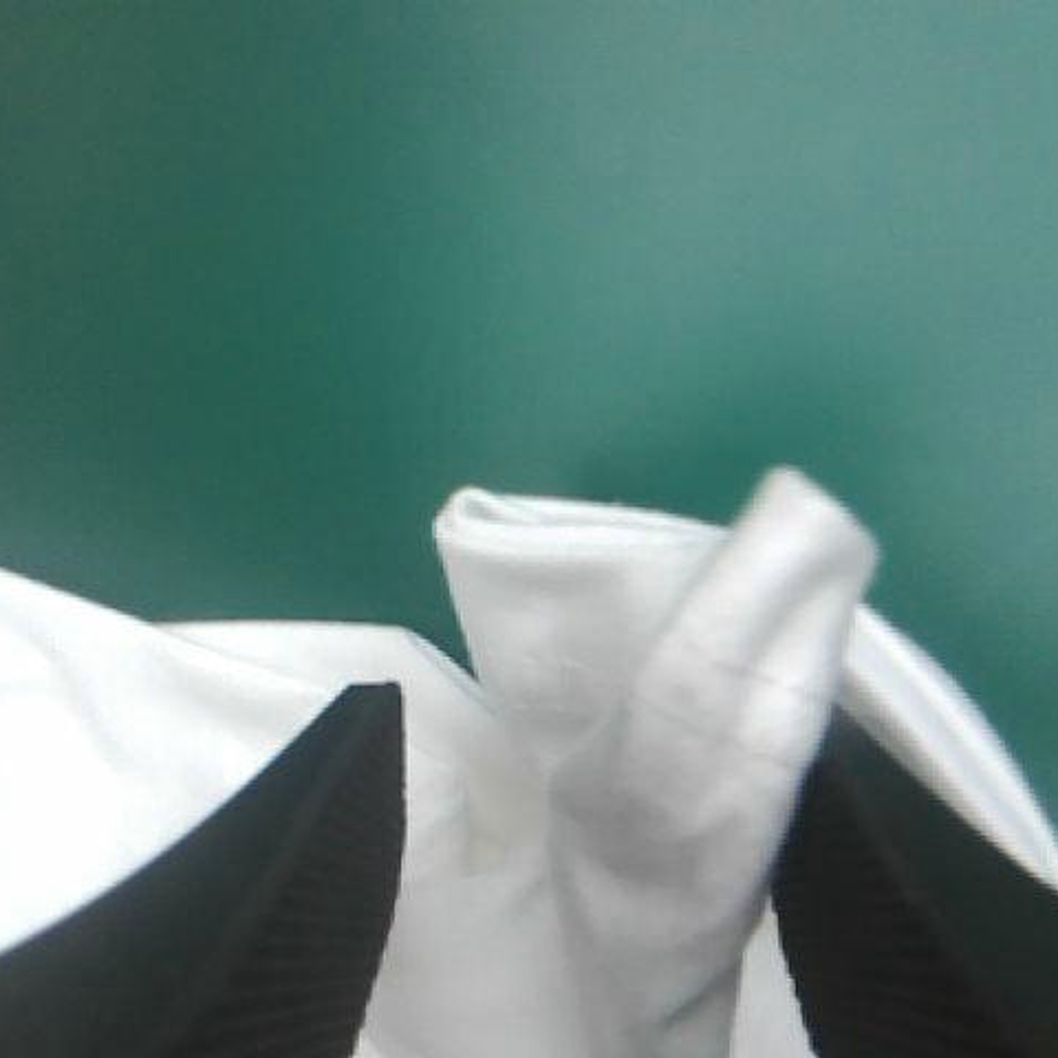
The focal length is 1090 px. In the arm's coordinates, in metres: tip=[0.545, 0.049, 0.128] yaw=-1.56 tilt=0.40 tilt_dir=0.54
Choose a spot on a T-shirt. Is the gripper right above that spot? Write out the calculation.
T-shirt: pixel (620, 598)
Where the gripper would land: (585, 764)
Gap right in the picture ≈ 0.001 m
Gap up in the picture ≈ 0.018 m
Picture right, in the arm's axes = (cos(yaw), sin(yaw)) = (cos(-1.56), sin(-1.56)) = (0.011, -1.000)
Picture up, in the arm's axes = (-sin(yaw), cos(yaw)) = (1.000, 0.011)
Move = gap right * picture right + gap up * picture up = 0.001 * (0.011, -1.000) + 0.018 * (1.000, 0.011) = (0.018, -0.001) m
Goal = tip + move = (0.545, 0.049) + (0.018, -0.001) = (0.563, 0.048) m
Distance to move = sqrt(0.018^2 + (-0.001)^2) = 0.018 m
Lined up (within 0.02 m)? 0.018 < 0.02, so yes
